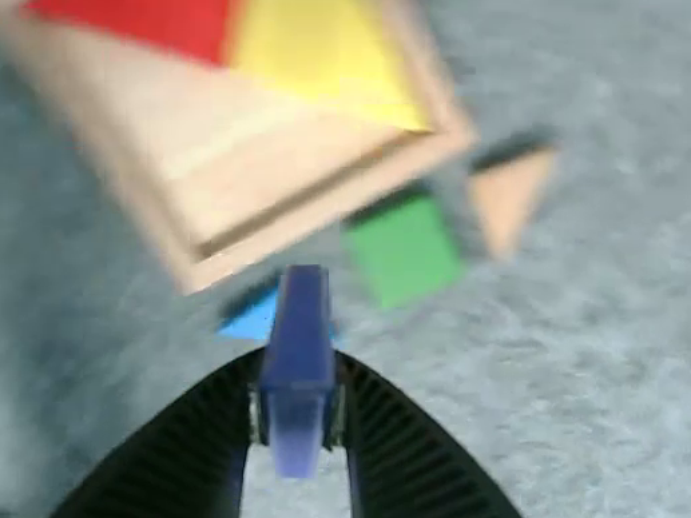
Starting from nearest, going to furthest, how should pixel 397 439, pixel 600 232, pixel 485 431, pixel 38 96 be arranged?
pixel 397 439, pixel 38 96, pixel 600 232, pixel 485 431

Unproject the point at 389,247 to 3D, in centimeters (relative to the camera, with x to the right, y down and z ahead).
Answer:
(1.7, -0.4, 22.7)

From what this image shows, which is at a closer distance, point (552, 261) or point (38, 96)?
point (38, 96)

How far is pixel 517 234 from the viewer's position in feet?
0.785

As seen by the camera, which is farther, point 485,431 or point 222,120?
point 485,431

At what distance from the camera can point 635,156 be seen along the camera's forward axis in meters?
0.233

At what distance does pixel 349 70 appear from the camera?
0.674ft

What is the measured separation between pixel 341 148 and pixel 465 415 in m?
0.129

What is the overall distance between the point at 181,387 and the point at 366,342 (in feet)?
0.260

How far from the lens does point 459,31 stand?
0.214 meters

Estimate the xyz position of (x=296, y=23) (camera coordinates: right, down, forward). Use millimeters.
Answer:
(-16, -78, 200)

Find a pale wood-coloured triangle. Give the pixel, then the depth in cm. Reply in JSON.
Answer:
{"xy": [508, 195], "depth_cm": 22.4}

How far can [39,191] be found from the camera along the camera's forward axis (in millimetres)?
220

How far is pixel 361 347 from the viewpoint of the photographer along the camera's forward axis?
9.84 inches

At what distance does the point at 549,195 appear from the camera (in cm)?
23.5

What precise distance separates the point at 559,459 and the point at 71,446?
0.213 metres

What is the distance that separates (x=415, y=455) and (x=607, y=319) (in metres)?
0.185

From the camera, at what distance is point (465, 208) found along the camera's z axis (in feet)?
0.769
